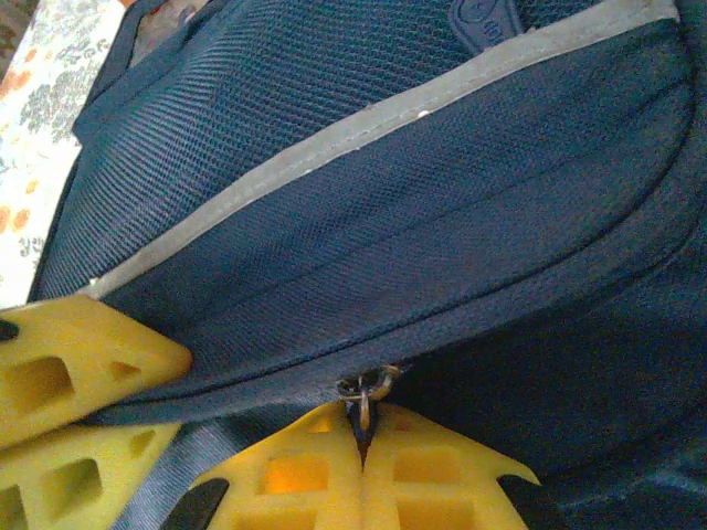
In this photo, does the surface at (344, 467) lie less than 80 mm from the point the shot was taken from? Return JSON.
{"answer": true}
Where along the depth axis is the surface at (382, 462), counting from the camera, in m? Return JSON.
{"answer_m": 0.067}
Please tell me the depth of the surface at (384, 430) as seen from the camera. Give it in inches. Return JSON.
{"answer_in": 3.1}
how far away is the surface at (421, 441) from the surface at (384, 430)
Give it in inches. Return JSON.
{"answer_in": 0.3}
